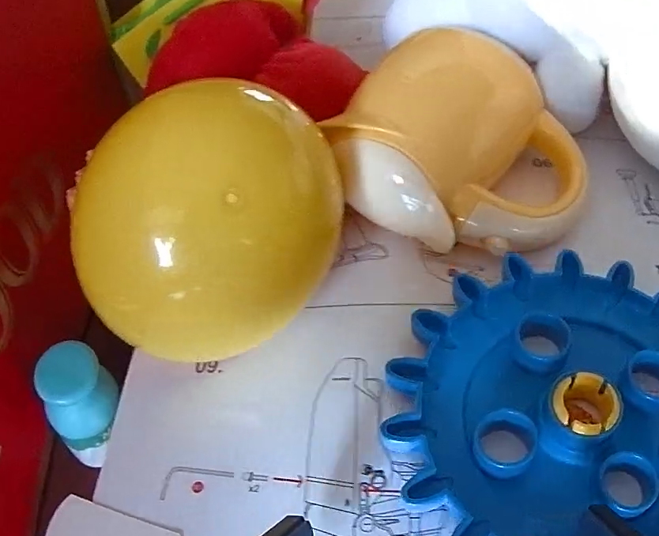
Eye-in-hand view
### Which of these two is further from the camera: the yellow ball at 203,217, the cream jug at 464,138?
the cream jug

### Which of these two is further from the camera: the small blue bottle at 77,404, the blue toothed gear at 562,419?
the small blue bottle

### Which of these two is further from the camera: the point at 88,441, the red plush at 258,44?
the red plush at 258,44

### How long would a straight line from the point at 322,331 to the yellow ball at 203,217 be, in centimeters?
7 cm

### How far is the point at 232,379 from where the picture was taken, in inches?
8 in

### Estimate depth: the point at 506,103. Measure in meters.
0.24 m

